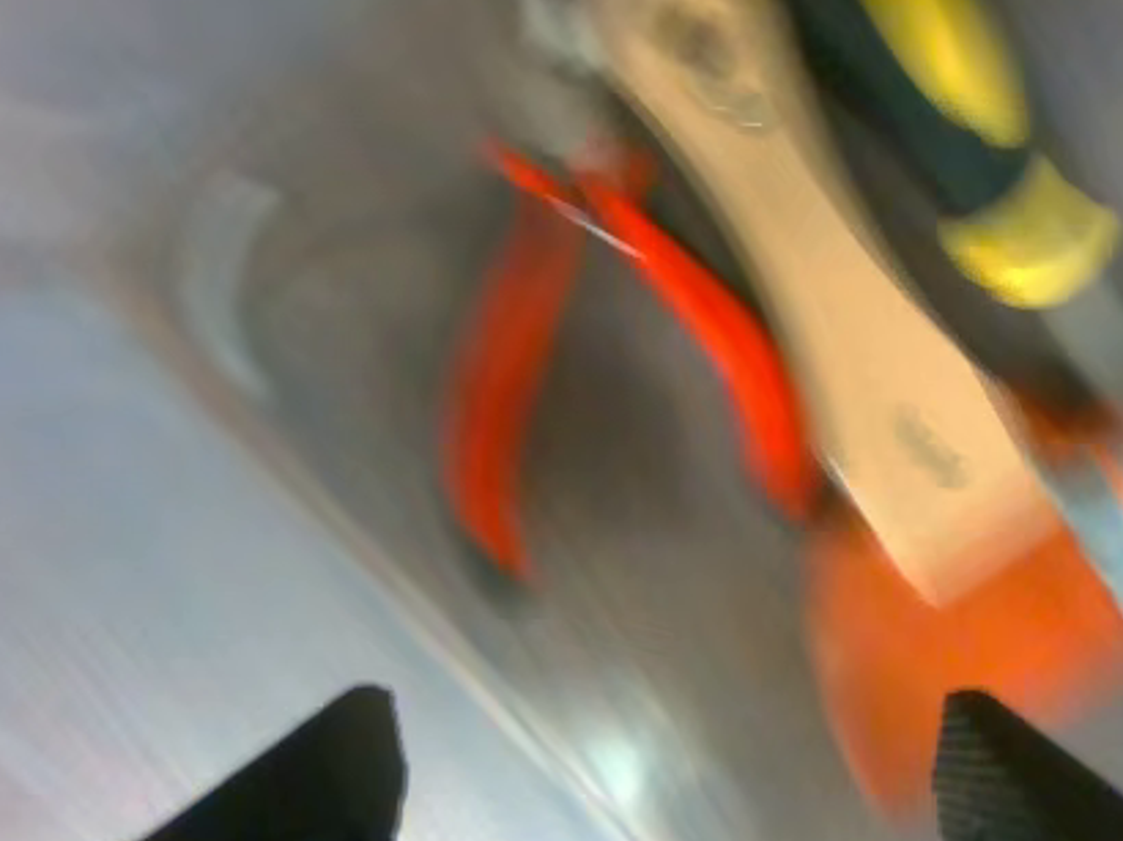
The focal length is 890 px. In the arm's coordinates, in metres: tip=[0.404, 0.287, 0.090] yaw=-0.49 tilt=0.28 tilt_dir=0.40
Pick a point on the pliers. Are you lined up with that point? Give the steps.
Pliers: at (584, 204)
Going straight down, the gripper lands at: (586, 480)
Gap right in the picture ≈ 0.001 m
Gap up in the picture ≈ 0.056 m
Picture right, in the arm's axes = (cos(yaw), sin(yaw)) = (cos(-0.49), sin(-0.49)) = (0.882, -0.471)
Picture up, in the arm's axes = (-sin(yaw), cos(yaw)) = (0.471, 0.882)
Move = gap right × picture right + gap up × picture up = 0.001 × (0.882, -0.471) + 0.056 × (0.471, 0.882) = (0.027, 0.049) m
New position = tip + move = (0.404, 0.287) + (0.027, 0.049) = (0.431, 0.336) m
Distance to move = √(0.027² + 0.049²) = 0.056 m
Lined up (within 0.02 m)? 0.056 ≥ 0.02, so no
